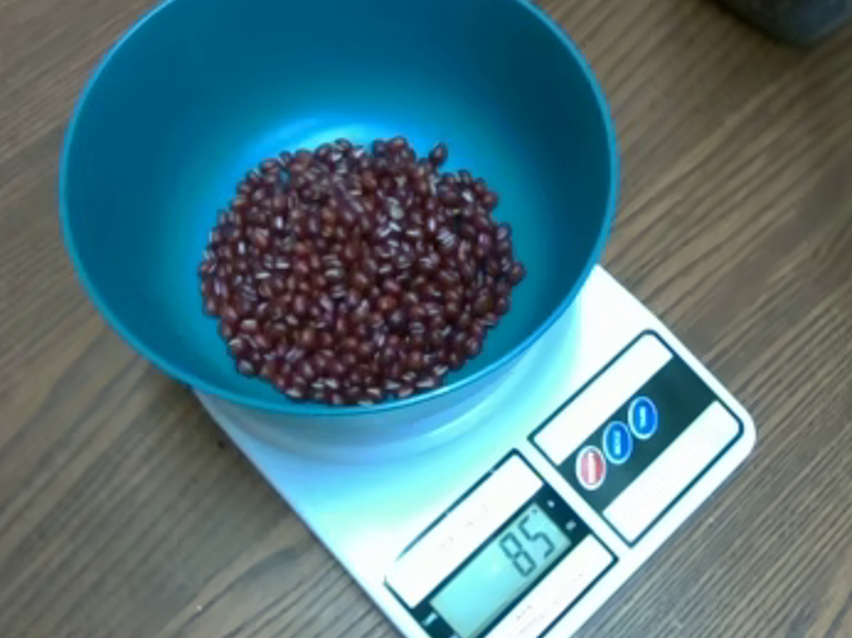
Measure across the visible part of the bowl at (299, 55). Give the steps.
Actual size ≈ 16.5 cm
Opposite edges: (60, 188), (616, 188)
Size in the image = 616 − 60 = 556 px
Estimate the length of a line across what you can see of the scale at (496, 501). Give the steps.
Actual size ≈ 15.0 cm
Opposite edges: (340, 560), (625, 291)
Size in the image = √((625 − 340)² + (560 − 291)²) = 392 px
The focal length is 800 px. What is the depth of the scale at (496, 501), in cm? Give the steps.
Distance from the camera = focal length × actual size ÷ size in the image = 800 × 15.0 ÷ 392 = 30.6 cm
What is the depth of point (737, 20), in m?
0.398
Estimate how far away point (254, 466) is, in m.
0.310
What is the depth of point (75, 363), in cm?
32.2
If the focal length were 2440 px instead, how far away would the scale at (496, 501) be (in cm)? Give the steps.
Distance from the camera = focal length × actual size ÷ size in the image = 2440 × 15.0 ÷ 392 = 93.4 cm
